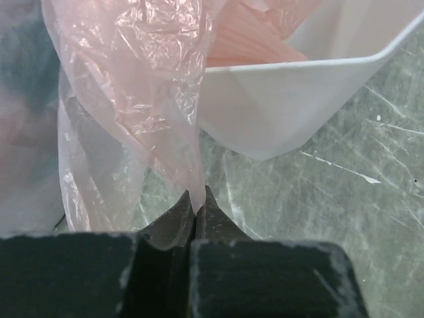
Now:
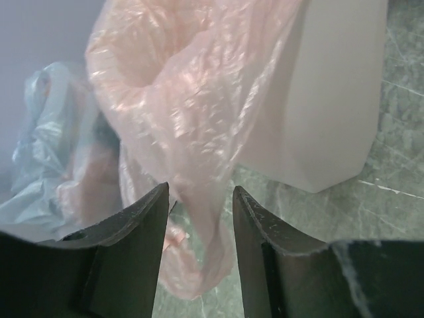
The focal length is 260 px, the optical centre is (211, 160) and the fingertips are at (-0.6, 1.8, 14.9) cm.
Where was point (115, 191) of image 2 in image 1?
[34, 155]
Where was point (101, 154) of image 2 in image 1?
[11, 104]
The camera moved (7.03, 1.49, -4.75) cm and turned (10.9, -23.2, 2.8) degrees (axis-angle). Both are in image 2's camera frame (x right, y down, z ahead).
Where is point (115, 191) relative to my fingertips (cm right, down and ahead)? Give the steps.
Same point in image 1: (34, 155)
Lens distortion: small
Without the rotation = (34, 155) rotated by (-10.9, 23.2, -2.8) degrees = (160, 207)
Parallax in x = 160 - 115 = 45 px
Pixels from centre = 160 - 211 = -51 px
Depth = (focal length * move right - pixels from centre * move ahead) / parallax = (260 * 7.03 - (-51) * (-4.75)) / 45 = (1827.8 - 242.25) / 45 = 1585.55 / 45 = 35.2 cm
Right of the camera = (x - centre x) * depth / focal length = (115 - 211) * 35.2 / 260 = -13.0 cm
Down from the camera = (y - centre y) * depth / focal length = (191 - 160) * 35.2 / 260 = 4.2 cm
From the fingertips = (right, down, depth) - fingertips = (-13.0, 4.2, 35.2) - (-0.6, 1.8, 14.9) = (-12.4, 2.4, 20.3) cm
Between the fingers? no
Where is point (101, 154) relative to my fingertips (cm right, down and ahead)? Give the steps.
Same point in image 1: (11, 104)
Lens distortion: small
Without the rotation = (11, 104) rotated by (-10.9, 23.2, -2.8) degrees = (146, 166)
Parallax in x = 146 - 101 = 45 px
Pixels from centre = 146 - 211 = -65 px
Depth = (focal length * move right - pixels from centre * move ahead) / parallax = (260 * 7.03 - (-65) * (-4.75)) / 45 = (1827.8 - 308.75) / 45 = 1519.05 / 45 = 33.8 cm
Right of the camera = (x - centre x) * depth / focal length = (101 - 211) * 33.8 / 260 = -14.3 cm
Down from the camera = (y - centre y) * depth / focal length = (154 - 160) * 33.8 / 260 = -0.8 cm
From the fingertips = (right, down, depth) - fingertips = (-14.3, -0.8, 33.8) - (-0.6, 1.8, 14.9) = (-13.7, -2.6, 18.9) cm
Between the fingers? no
